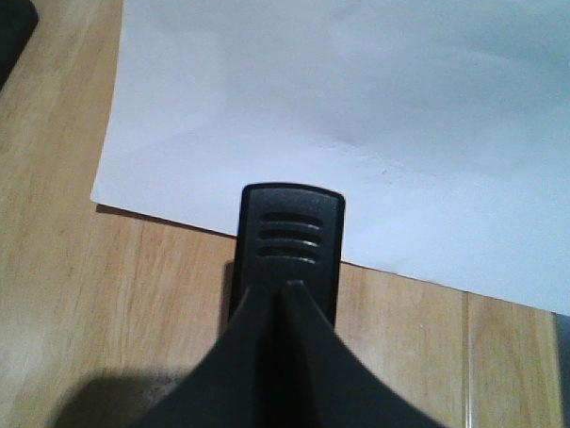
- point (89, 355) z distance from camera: 20.2 cm
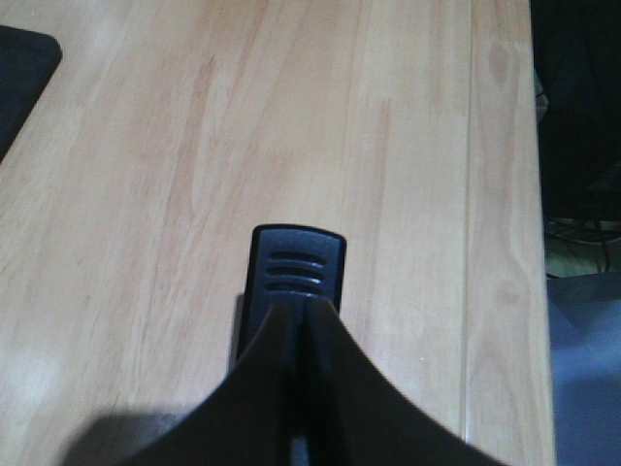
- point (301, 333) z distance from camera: 10.1 cm
